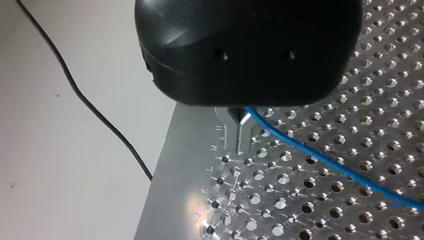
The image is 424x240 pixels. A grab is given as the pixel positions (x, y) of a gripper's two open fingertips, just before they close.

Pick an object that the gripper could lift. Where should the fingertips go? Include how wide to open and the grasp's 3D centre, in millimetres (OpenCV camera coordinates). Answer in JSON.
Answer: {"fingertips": [[299, 166], [318, 138]], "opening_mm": 29, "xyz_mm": [77, 19, 250]}

